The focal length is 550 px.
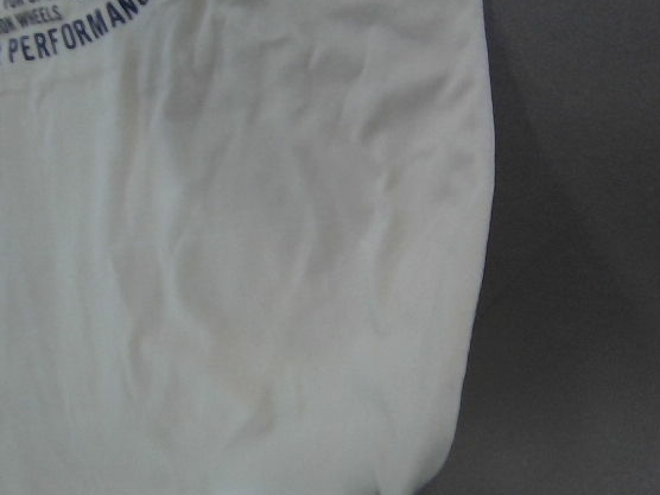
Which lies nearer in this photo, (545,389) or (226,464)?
(545,389)

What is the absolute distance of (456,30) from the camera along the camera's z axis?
0.631 ft

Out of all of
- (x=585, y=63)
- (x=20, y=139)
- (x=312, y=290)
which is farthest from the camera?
(x=20, y=139)

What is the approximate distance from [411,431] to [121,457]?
136 millimetres

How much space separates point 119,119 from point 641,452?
0.787 ft

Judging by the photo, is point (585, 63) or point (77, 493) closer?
point (585, 63)

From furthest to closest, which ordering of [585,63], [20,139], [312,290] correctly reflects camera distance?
[20,139], [312,290], [585,63]

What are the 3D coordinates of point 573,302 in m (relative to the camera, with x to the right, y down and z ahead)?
(0.088, 0.020, 0.197)

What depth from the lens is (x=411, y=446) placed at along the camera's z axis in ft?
0.656

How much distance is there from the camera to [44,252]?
0.248 m

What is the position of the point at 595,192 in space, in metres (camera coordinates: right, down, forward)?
(0.093, -0.019, 0.190)

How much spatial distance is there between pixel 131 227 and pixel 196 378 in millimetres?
70

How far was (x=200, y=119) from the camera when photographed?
0.220m

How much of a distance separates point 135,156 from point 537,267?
16.5 centimetres

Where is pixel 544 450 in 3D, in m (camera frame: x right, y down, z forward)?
(0.081, 0.077, 0.207)

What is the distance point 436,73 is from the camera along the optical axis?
0.642ft

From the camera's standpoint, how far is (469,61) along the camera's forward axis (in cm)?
19.3

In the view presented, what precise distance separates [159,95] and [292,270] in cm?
8.9

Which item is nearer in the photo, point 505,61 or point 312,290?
point 505,61

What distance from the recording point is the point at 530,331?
0.202m

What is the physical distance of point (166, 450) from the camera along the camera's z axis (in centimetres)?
24.4

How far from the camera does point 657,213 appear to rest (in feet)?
0.610

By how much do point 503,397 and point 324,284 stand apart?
0.081 metres
